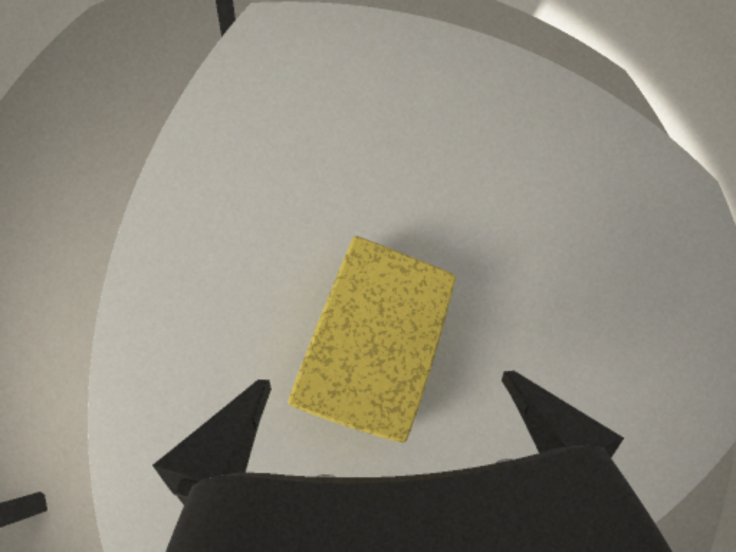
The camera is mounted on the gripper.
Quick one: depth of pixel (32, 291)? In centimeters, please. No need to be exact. 88 cm.
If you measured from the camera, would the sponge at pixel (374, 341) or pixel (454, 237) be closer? That would be the sponge at pixel (374, 341).
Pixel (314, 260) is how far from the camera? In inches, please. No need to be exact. Depth: 8 in.
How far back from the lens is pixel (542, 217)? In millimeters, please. Maybe 247 mm.
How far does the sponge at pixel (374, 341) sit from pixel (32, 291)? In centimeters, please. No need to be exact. About 188 cm.
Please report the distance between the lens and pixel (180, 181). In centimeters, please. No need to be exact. Roughly 21 cm.
